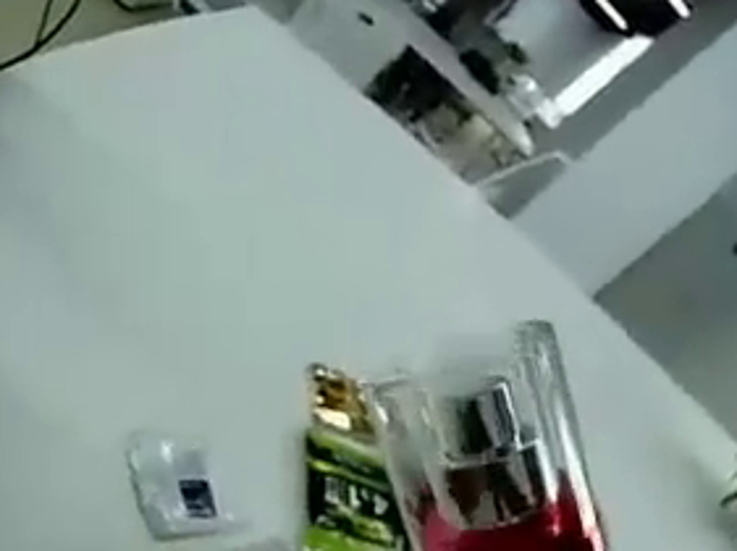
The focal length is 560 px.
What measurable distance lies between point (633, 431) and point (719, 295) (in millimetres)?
2699

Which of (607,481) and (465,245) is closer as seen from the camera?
(607,481)

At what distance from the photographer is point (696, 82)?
2400mm

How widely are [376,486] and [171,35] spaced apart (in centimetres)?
63.5

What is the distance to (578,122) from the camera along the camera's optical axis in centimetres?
295.5

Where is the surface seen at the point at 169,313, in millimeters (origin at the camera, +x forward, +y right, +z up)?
(383, -145, -24)

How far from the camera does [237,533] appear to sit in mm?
294

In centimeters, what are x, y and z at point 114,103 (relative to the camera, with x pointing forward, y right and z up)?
(50.0, -26.4, 17.0)

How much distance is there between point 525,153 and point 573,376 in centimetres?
188.2

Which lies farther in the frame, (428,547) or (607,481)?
(607,481)

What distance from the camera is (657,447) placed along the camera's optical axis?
0.873m

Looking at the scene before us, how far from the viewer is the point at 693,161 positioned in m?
2.617

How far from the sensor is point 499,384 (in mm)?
94

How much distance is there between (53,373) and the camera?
28.7 cm

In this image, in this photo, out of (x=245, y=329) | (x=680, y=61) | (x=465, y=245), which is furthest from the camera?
(x=680, y=61)

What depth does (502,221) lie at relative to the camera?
1.181 metres

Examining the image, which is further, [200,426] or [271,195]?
[271,195]

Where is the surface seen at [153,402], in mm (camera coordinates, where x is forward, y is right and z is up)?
(324, -138, -74)

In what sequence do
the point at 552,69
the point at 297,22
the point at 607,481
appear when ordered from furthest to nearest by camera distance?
the point at 552,69
the point at 297,22
the point at 607,481

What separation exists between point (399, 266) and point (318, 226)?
12.3 cm

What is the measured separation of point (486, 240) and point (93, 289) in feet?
2.530

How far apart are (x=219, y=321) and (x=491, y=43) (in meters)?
3.630

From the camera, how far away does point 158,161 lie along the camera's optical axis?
493mm
